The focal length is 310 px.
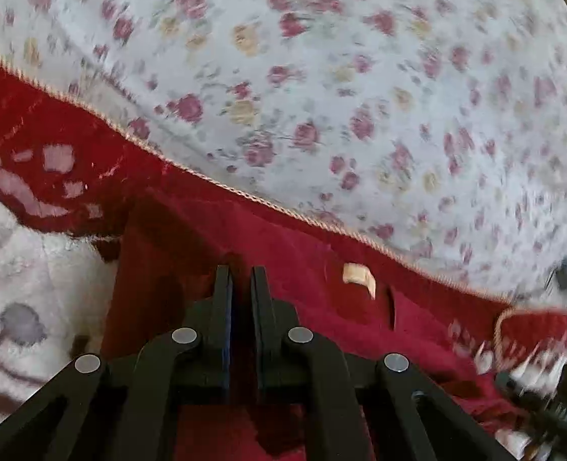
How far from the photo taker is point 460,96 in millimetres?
315

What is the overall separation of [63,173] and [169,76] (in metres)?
0.124

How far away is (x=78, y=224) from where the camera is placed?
0.175 metres

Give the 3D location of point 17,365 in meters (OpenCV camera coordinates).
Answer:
(-0.133, 0.076, 0.106)

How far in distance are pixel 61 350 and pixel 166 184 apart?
0.167m

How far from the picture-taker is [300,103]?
268 mm

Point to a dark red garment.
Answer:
[313, 306]

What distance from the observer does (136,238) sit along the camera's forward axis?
6.93 inches

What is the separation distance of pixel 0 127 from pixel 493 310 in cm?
76.6

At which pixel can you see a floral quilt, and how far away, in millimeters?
(318, 39), 245 millimeters

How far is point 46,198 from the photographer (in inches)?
6.46

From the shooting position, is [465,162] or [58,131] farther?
[465,162]

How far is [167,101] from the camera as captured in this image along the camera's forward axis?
243mm

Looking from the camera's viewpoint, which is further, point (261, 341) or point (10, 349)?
point (10, 349)

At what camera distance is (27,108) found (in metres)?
0.187

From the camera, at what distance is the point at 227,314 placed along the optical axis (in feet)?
0.313

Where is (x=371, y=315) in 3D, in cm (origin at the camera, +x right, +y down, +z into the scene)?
(9.0, 8.5, 29.6)

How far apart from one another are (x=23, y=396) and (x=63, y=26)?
0.951ft

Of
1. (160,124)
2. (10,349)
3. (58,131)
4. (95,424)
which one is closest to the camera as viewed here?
(95,424)
